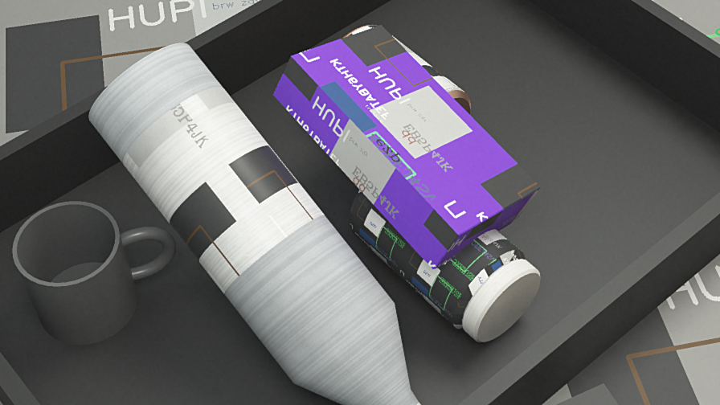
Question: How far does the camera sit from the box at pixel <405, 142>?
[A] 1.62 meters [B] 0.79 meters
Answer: B

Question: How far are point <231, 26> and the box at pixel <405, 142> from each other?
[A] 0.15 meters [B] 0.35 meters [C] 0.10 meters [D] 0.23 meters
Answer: D

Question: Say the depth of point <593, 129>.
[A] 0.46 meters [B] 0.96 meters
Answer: B

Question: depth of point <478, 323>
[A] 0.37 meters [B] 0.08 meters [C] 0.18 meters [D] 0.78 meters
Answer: D

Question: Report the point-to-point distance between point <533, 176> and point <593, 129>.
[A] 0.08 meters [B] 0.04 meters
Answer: A

